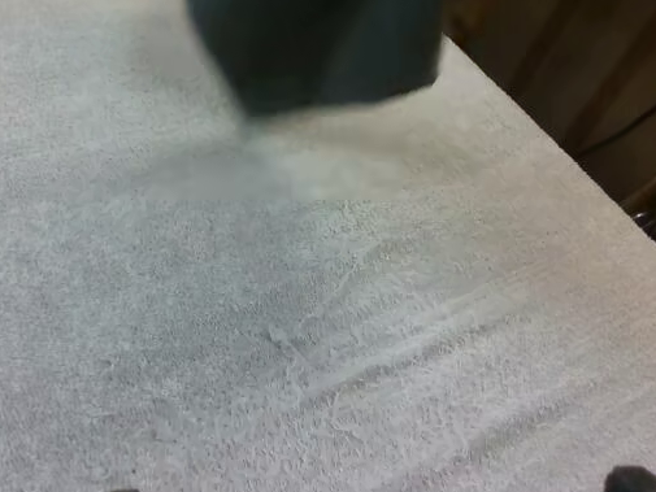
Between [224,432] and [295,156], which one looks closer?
[224,432]

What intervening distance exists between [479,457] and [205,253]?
0.642 feet

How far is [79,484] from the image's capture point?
0.36m

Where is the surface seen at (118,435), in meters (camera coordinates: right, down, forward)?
(-0.100, 0.091, 0.384)

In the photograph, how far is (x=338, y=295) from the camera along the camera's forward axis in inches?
19.05

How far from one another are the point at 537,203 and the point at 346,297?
0.675 ft

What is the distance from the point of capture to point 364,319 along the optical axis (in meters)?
0.48

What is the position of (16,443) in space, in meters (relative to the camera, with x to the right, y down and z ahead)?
(-0.142, 0.090, 0.365)

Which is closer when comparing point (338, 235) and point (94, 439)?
point (94, 439)

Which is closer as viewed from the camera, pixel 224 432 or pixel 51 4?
pixel 224 432

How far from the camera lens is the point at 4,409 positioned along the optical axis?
37.3cm

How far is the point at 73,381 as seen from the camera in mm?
393

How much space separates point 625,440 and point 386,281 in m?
0.18

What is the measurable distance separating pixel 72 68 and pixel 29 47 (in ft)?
0.10

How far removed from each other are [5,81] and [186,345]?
0.21 m

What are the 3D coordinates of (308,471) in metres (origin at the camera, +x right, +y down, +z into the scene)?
(-0.010, 0.115, 0.405)

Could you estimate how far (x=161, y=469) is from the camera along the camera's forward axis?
0.38 m

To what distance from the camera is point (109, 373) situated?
15.83 inches

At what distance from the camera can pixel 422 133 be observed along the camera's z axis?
2.018 feet

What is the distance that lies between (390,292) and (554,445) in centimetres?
13.2

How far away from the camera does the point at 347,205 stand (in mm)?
536
